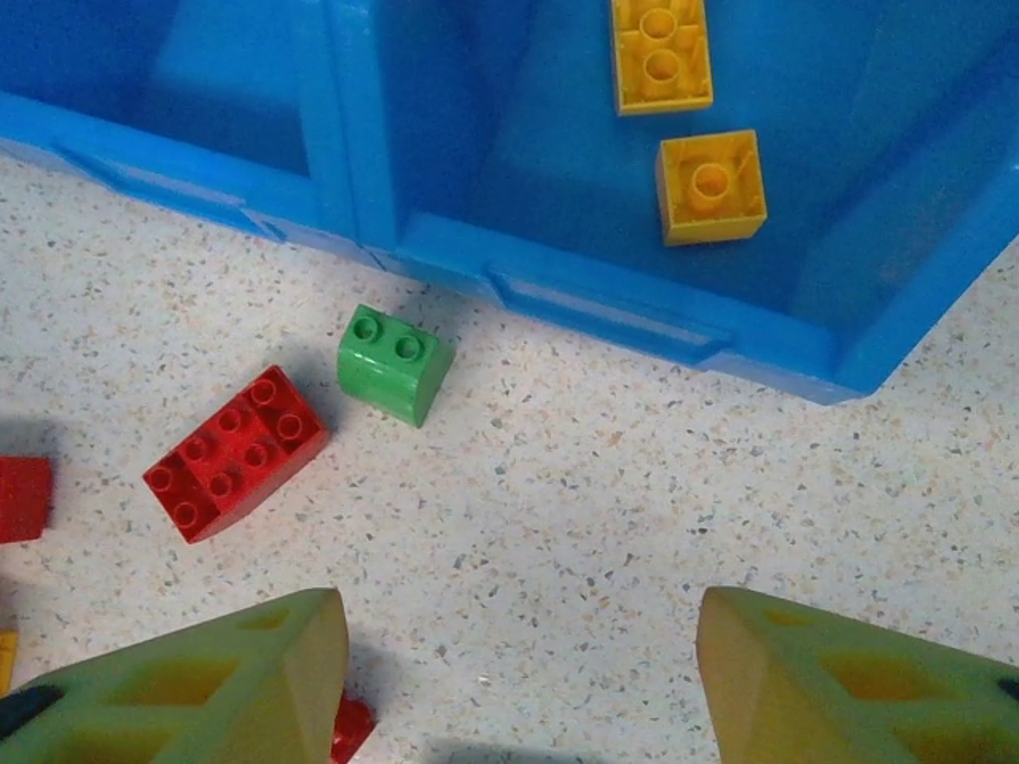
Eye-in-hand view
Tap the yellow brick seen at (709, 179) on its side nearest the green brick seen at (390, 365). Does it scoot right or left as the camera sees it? right
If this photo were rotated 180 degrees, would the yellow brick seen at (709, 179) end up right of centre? no
